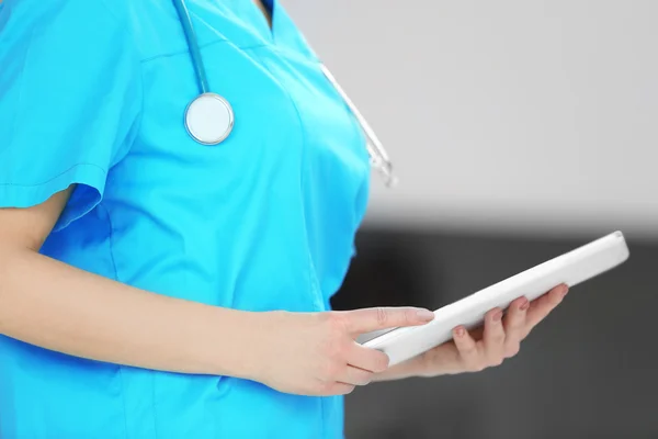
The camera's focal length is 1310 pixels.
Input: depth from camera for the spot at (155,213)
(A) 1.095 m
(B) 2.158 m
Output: (A)
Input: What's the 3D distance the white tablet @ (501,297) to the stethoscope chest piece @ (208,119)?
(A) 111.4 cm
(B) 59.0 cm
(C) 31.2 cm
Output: (C)
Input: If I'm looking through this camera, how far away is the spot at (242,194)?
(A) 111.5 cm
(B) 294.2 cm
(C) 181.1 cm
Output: (A)
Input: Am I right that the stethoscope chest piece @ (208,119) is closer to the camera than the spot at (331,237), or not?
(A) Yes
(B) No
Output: (A)
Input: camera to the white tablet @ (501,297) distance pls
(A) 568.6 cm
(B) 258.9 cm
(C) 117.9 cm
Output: (C)
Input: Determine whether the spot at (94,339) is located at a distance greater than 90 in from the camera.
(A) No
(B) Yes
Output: (A)
